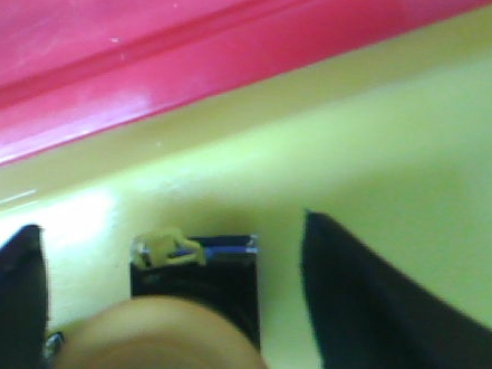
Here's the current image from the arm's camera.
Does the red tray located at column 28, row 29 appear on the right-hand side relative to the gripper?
Nope
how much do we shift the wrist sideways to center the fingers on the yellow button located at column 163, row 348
Left: 0.4 cm
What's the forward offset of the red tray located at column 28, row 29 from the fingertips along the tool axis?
6.3 cm
